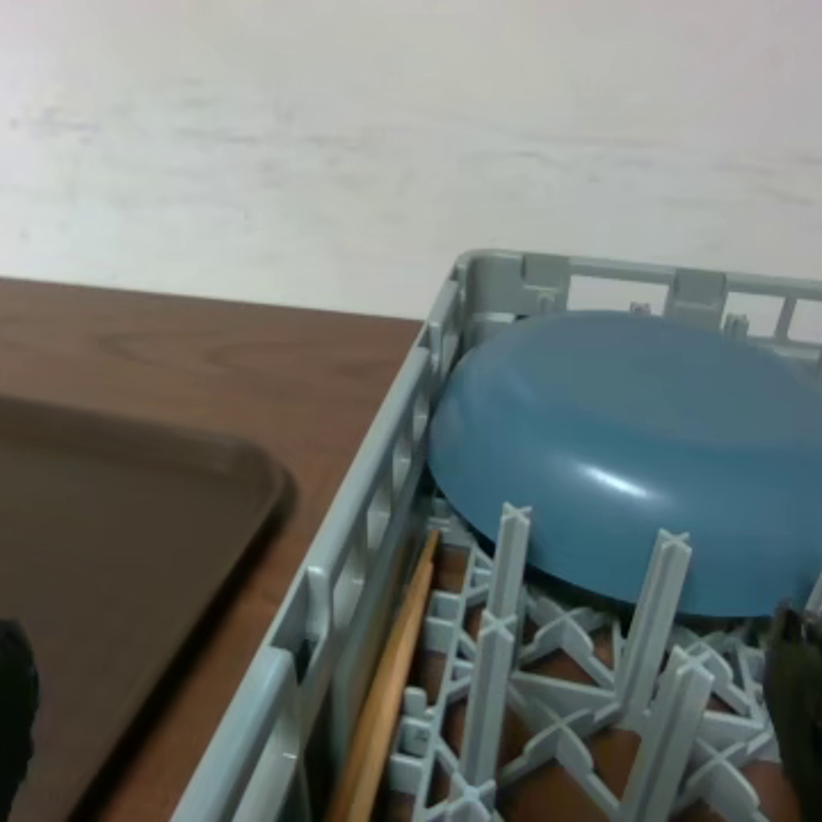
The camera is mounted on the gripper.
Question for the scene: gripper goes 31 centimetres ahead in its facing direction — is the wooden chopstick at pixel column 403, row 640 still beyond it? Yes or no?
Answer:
No.
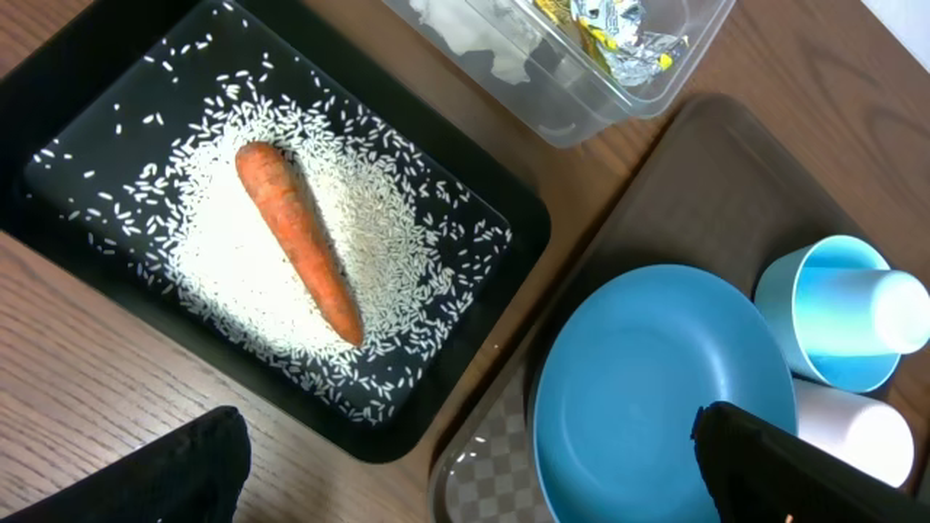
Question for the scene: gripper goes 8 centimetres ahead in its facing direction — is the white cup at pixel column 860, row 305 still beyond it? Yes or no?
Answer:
Yes.
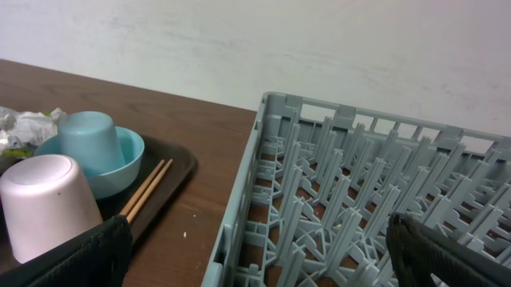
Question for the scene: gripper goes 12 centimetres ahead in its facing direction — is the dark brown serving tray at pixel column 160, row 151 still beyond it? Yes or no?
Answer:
Yes.
